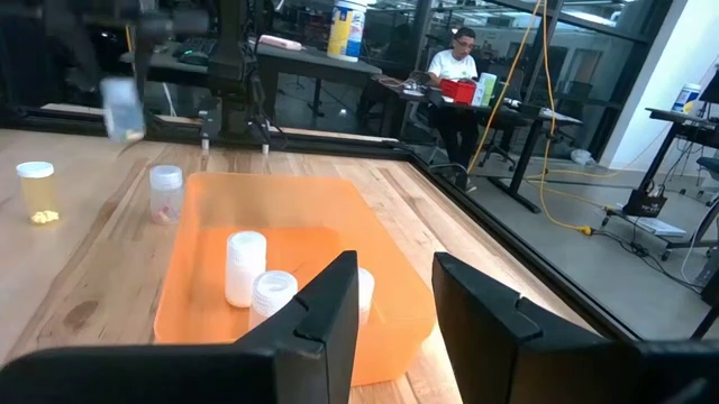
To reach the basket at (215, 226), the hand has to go left.
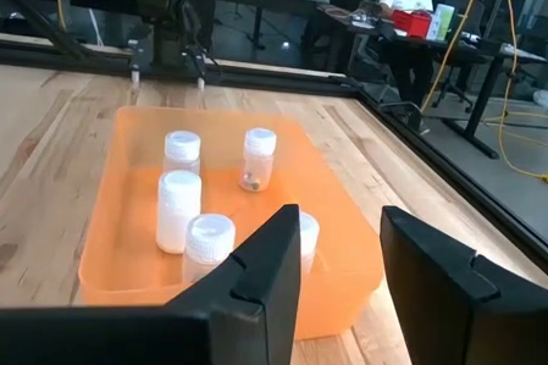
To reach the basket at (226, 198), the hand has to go left.
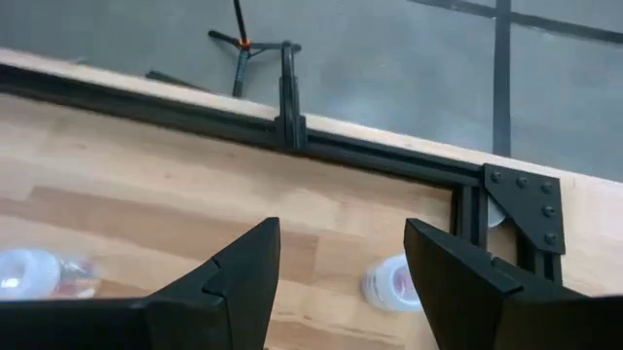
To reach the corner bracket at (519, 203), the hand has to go right.
